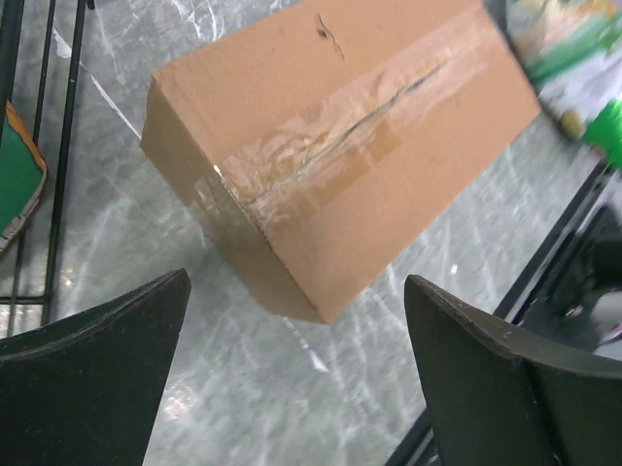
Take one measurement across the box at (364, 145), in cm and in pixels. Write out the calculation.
True size ≈ 15.9 cm
Edges: (267, 18), (425, 225)
Size in pixels = √((425 − 267)² + (225 − 18)²) = 260 px
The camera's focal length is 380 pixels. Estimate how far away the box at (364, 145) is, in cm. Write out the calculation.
Distance from the camera = focal length × true size ÷ size in pixels = 380 × 15.9 ÷ 260 = 23.2 cm
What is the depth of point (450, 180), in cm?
26.6
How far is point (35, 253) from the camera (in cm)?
24.0
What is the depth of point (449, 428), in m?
0.098
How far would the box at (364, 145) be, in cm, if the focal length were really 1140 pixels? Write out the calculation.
Distance from the camera = focal length × true size ÷ size in pixels = 1140 × 15.9 ÷ 260 = 69.7 cm
